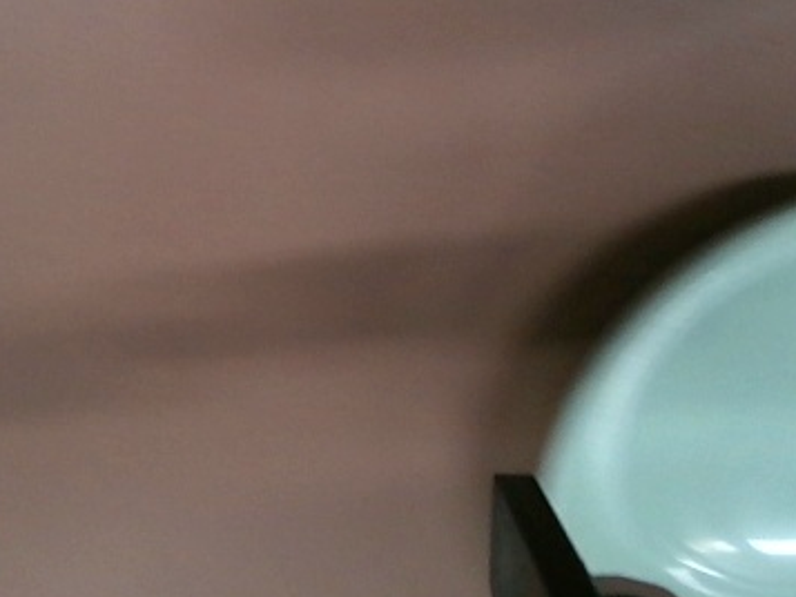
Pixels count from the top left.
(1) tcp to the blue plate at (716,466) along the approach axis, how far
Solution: Around 9.7 cm to go.
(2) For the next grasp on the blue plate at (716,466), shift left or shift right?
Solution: From what I can see, right.
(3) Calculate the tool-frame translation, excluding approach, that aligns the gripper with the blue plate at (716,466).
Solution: You'd move 14.0 cm right and 4.1 cm down.
